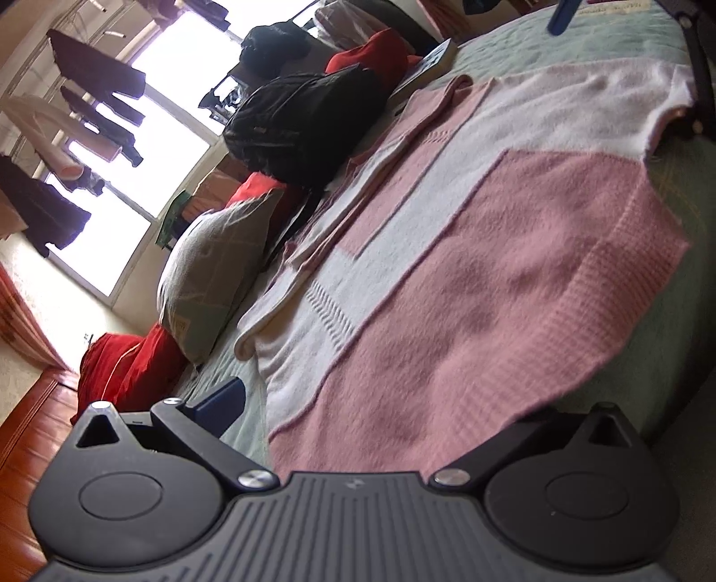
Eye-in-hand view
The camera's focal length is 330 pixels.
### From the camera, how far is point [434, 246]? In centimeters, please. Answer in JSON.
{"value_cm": 23.3}

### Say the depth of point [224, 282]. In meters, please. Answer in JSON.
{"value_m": 0.710}

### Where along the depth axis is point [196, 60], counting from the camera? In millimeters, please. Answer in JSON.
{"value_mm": 1971}

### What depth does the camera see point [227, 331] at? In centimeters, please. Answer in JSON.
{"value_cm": 67.0}

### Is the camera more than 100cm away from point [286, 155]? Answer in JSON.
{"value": false}

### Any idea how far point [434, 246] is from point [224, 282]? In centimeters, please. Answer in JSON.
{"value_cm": 59.0}

